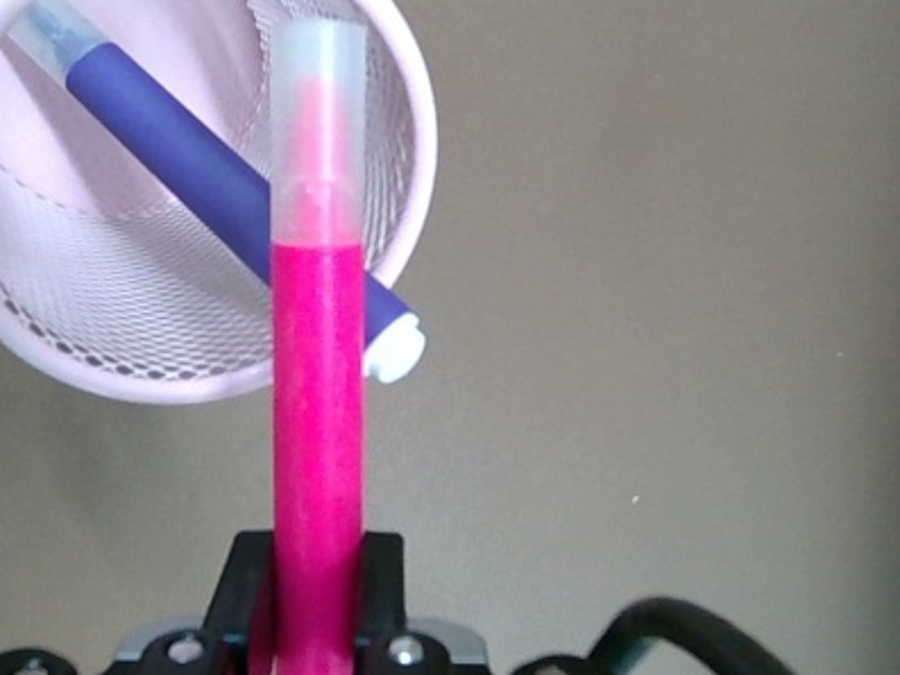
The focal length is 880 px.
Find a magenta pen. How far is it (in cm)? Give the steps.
Location: (316, 105)
Opposite edges: (274, 408), (360, 409)
Size in the image = √((360 − 274)² + (409 − 408)²) = 86 px
Physical size ≈ 1.4 cm
Depth = focal length × physical size / size in the image = 880 × 1.4 / 86 = 14.3 cm
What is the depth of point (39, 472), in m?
0.269
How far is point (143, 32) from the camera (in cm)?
23.1
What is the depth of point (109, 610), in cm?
30.0
